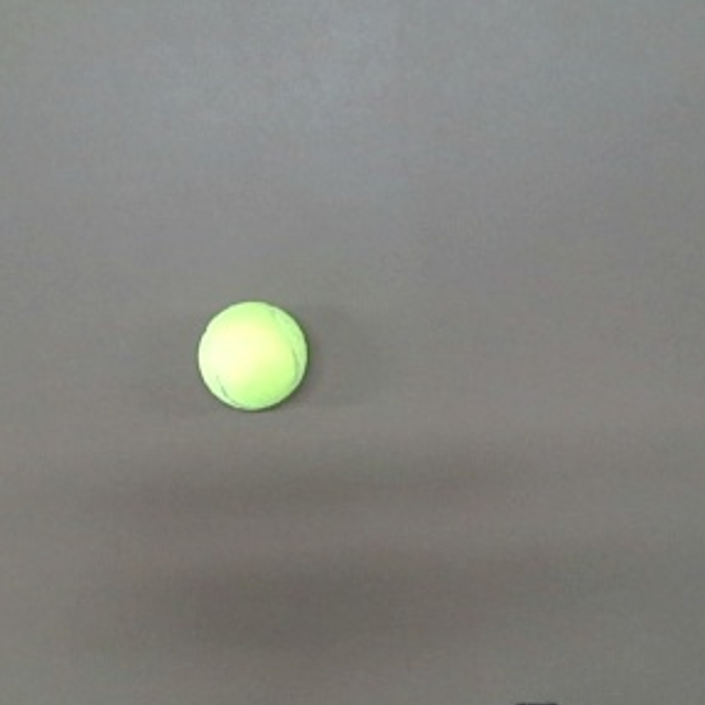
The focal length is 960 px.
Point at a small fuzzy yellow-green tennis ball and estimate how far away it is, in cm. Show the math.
Position in the image: (254, 342)
Edges: (200, 356), (305, 356)
Size in the image = 305 - 200 = 105 px
Actual size ≈ 6.4 cm
Distance = focal length * actual size / size in the image = 960 * 6.4 / 105 = 58.5 cm
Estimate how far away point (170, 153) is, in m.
0.602
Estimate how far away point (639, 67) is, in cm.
57.8
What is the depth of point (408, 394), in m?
0.617
